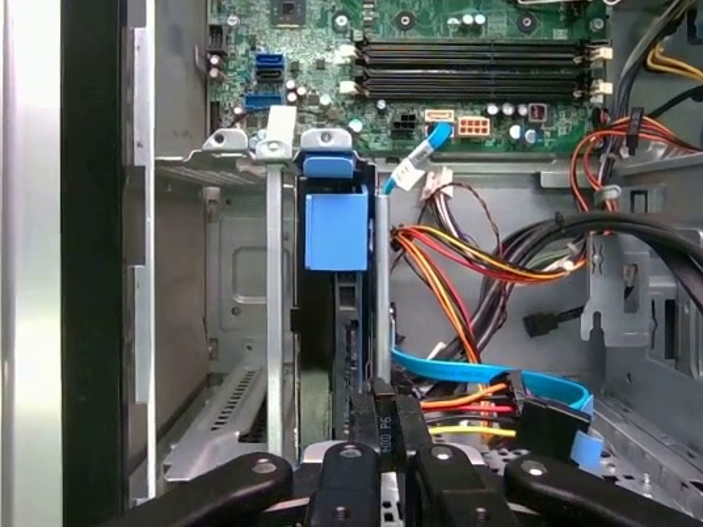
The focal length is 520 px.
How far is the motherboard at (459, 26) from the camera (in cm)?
32.0
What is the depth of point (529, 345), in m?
0.34
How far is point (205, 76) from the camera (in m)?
0.32
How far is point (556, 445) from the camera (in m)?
0.13
